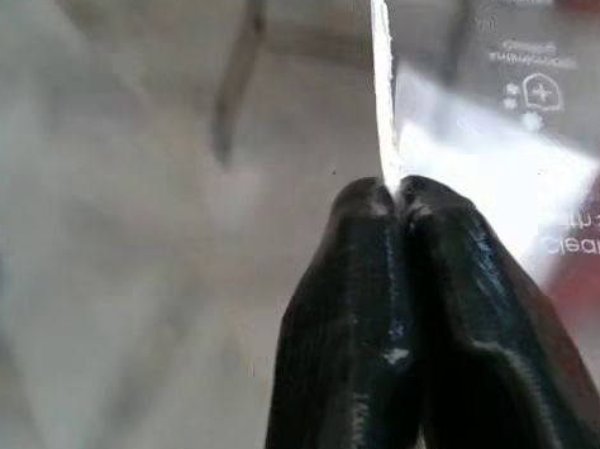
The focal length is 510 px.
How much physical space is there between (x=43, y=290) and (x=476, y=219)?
1.09 metres

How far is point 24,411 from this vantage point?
90.7 centimetres

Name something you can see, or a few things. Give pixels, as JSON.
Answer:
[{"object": "clear plastic package", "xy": [538, 147]}]

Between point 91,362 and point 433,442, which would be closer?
point 433,442

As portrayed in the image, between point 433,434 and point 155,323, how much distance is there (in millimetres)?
938

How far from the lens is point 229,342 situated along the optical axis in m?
0.91

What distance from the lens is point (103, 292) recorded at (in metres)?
1.00

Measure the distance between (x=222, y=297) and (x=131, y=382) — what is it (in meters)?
0.21

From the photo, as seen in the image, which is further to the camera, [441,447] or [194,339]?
[194,339]

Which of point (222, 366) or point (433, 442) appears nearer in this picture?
point (433, 442)

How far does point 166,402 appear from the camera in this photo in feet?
2.88

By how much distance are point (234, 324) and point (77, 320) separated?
298mm

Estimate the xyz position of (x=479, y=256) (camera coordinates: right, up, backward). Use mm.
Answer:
(23, -4, -63)

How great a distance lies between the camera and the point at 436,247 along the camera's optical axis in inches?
2.62

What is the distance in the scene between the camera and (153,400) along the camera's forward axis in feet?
2.89

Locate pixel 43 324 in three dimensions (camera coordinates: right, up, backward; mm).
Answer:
(-474, -186, -982)

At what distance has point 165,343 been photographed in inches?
36.45

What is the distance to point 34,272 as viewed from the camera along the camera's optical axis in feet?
3.46
